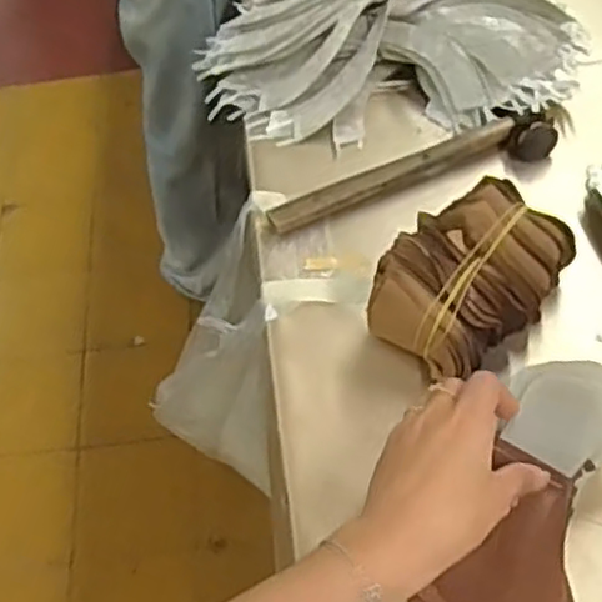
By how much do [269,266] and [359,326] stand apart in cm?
9.1

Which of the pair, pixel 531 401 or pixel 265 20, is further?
pixel 265 20

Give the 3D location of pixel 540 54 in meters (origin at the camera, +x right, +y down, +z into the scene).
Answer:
(0.201, -0.207, 0.721)

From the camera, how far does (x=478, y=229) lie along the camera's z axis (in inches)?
22.59

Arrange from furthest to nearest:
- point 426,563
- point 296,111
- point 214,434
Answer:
point 214,434 > point 296,111 > point 426,563

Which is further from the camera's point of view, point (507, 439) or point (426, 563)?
point (507, 439)

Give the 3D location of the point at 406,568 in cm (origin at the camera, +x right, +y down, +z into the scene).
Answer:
(5.1, 13.2, 40.3)

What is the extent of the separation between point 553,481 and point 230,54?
486mm

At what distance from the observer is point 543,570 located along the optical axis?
47.8 centimetres

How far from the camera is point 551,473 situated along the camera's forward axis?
492 millimetres

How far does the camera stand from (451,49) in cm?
73.4

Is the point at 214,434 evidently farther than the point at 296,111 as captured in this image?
Yes

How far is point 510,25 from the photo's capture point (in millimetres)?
729

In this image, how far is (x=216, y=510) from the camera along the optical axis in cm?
127.8

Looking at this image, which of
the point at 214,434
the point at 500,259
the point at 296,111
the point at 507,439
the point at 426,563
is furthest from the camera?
the point at 214,434

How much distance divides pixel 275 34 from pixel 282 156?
0.382 feet

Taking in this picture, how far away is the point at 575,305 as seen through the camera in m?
0.622

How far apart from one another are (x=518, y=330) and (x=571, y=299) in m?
0.060

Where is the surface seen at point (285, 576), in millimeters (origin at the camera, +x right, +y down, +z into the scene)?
(-8, 137, 405)

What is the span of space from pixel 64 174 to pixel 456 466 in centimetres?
146.0

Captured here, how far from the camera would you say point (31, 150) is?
1767 mm

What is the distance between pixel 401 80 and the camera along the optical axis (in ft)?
2.545

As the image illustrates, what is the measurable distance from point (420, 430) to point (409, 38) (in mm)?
419
